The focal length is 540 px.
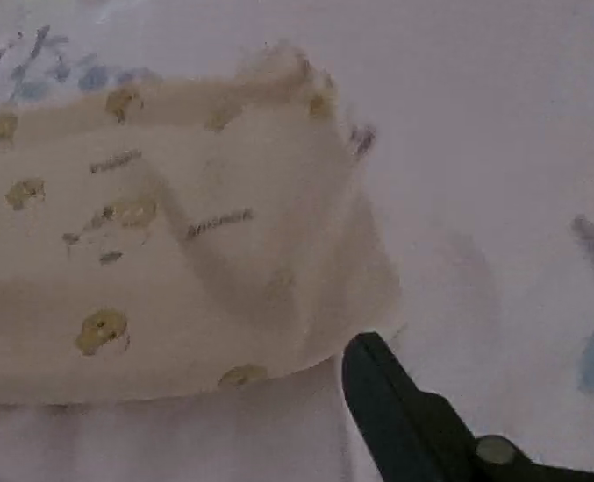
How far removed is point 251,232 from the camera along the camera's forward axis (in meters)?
0.22

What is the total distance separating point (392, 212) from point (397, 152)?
0.04 m

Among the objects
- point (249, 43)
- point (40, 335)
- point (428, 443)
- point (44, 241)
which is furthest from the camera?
point (249, 43)

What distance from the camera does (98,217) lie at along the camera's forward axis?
9.59 inches

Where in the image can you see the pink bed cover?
[561, 81]

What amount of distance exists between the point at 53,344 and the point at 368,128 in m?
0.19

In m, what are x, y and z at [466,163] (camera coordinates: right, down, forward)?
(0.088, -0.037, 0.265)

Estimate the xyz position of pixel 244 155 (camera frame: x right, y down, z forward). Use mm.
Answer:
(-25, -41, 255)

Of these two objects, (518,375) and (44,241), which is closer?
(518,375)

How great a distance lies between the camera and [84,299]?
0.21 metres

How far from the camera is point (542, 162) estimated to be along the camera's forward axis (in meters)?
0.26

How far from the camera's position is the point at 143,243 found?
0.23m

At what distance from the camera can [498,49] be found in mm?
330

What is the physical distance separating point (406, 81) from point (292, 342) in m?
0.20

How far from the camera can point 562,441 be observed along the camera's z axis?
0.553ft

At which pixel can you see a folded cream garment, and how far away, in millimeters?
(96, 239), 234 millimeters

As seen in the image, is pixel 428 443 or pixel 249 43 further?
pixel 249 43

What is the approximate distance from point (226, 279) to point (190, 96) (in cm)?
13.4

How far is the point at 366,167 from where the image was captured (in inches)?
10.57
